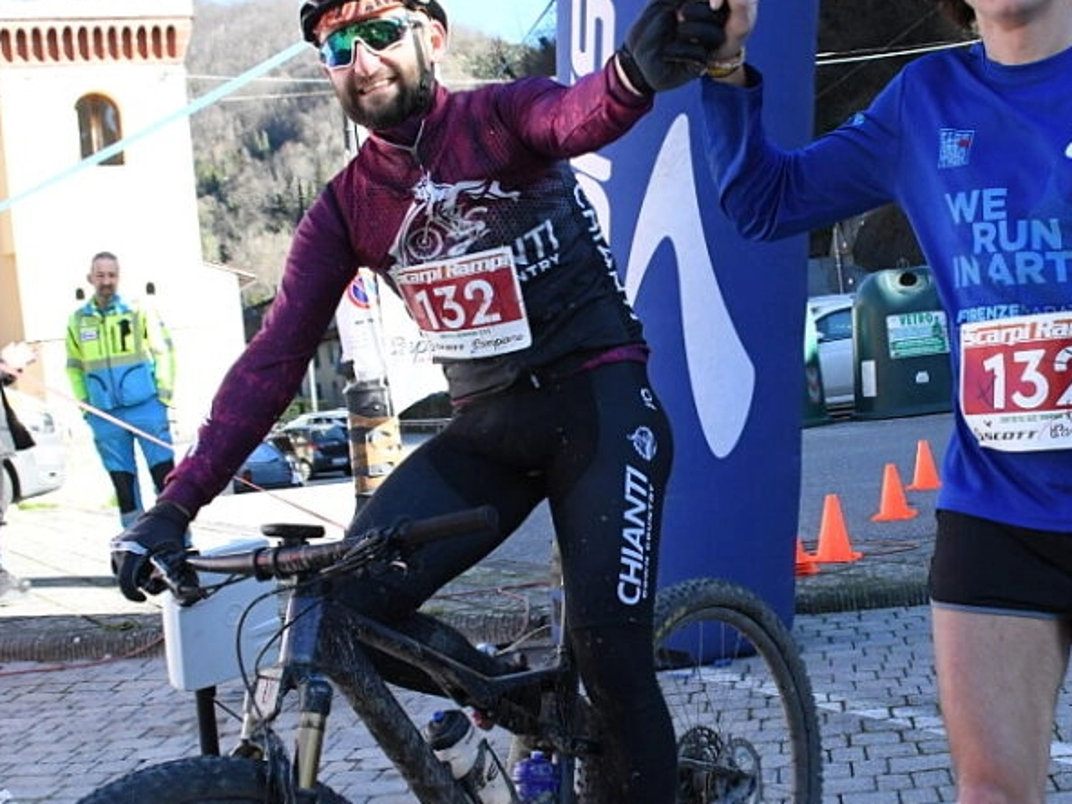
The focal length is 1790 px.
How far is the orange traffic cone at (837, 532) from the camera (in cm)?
926.6
